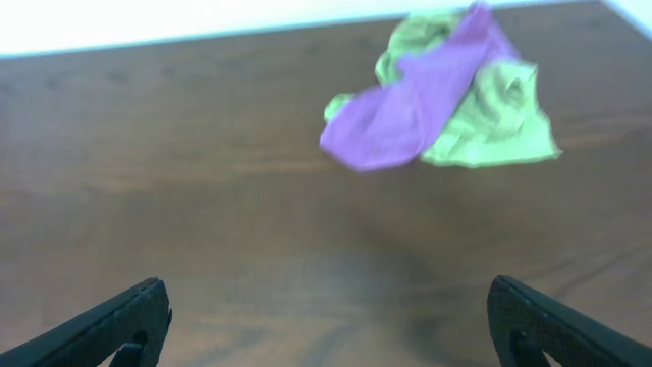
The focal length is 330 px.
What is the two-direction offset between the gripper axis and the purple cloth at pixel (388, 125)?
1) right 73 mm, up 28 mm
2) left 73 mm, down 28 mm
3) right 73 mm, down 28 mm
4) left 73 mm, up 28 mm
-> 3
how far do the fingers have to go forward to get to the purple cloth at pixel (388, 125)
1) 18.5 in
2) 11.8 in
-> 2
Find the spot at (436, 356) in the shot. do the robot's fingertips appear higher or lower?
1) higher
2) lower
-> 1
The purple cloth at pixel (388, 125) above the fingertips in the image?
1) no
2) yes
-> 2
